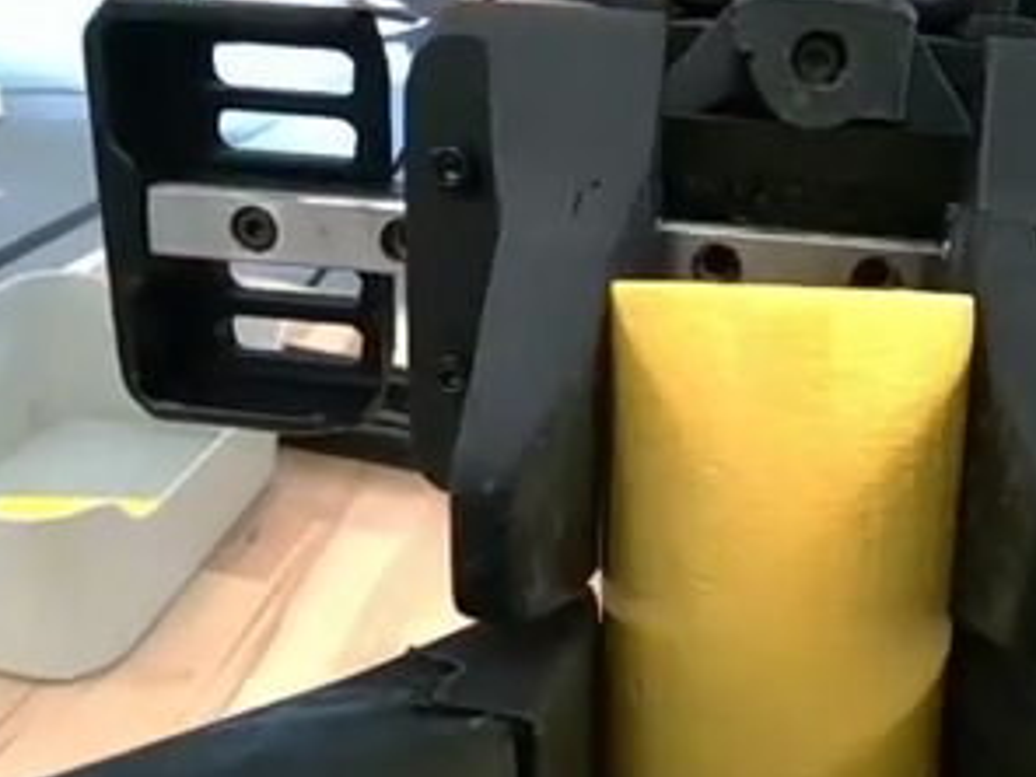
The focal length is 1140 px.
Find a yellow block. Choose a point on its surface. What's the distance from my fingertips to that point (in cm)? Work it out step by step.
Where the fingertips would meet: pixel (750, 650), depth ≈ 11.0 cm
Yellow block: pixel (792, 386), depth ≈ 8.3 cm
Ahead = object depth − fingertip depth = 8.3 − 11.0 = -2.7 cm
Right of the fingertips ≈ 0.1 cm
Down from the fingertips ≈ -2.4 cm
Total distance = √(ahead² + right² + down²) = √((-2.7)² + 0.1² + (-2.4)²) = 3.6 cm
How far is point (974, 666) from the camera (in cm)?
8.9
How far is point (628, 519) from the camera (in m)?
0.091
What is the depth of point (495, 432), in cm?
8.5
